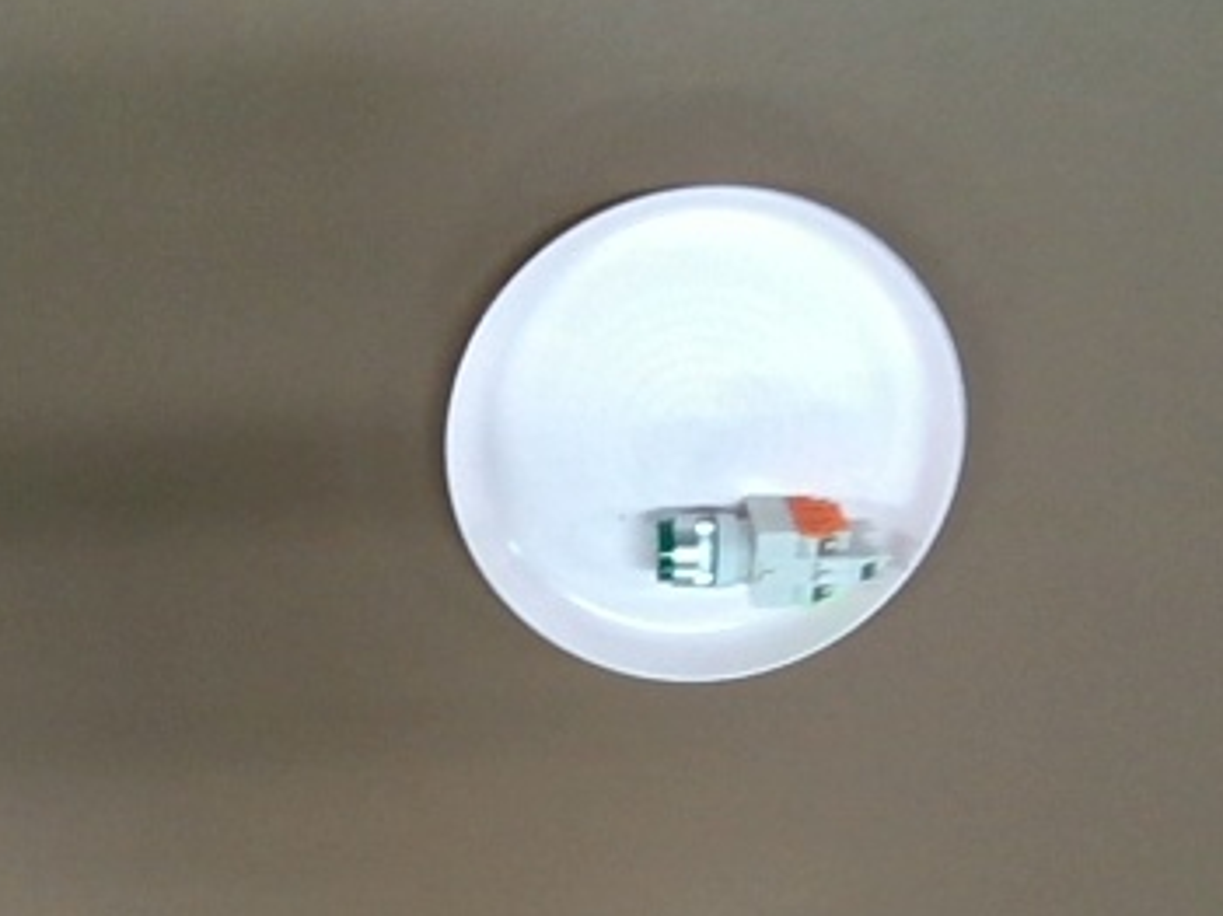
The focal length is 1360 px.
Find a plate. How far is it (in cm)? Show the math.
Location: (714, 344)
Opposite edges: (449, 433), (962, 433)
Span in the image = 962 − 449 = 513 px
True span ≈ 18.6 cm
Distance = focal length × true span ÷ span in the image = 1360 × 18.6 ÷ 513 = 49.3 cm
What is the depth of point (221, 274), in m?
0.473
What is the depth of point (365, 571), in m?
0.526
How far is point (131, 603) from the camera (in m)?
0.531
